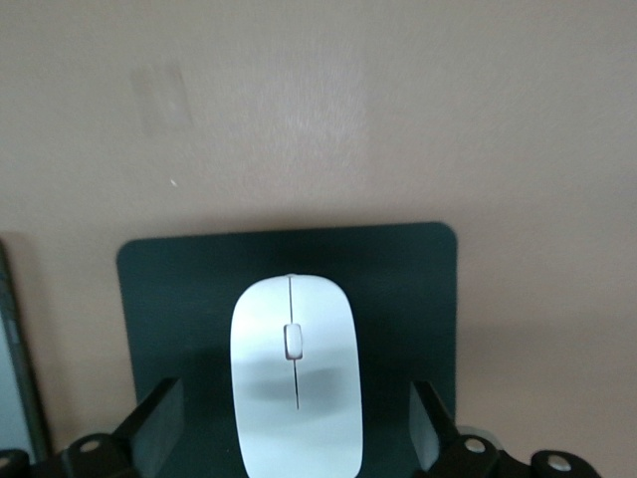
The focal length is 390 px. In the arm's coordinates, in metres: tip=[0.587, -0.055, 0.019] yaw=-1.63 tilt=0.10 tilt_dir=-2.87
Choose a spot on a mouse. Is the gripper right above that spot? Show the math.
Mouse: pixel (294, 374)
Spot straight below the gripper: (298, 370)
Offset right in the image ≈ -0.002 m
Offset up in the image ≈ -0.001 m
Image right, in the arm's axes = (cos(yaw), sin(yaw)) = (cos(-1.63), sin(-1.63)) = (-0.059, -0.998)
Image up, in the arm's axes = (-sin(yaw), cos(yaw)) = (0.998, -0.059)
Move = offset right * image right + offset up * image up = -0.002 * (-0.059, -0.998) + (-0.001) * (0.998, -0.059) = (-0.001, 0.002) m
New position = tip + move = (0.587, -0.055) + (-0.001, 0.002) = (0.586, -0.053) m
Distance to move = sqrt((-0.001)^2 + 0.002^2) = 0.002 m
Lined up (within 0.02 m)? 0.002 < 0.02, so yes
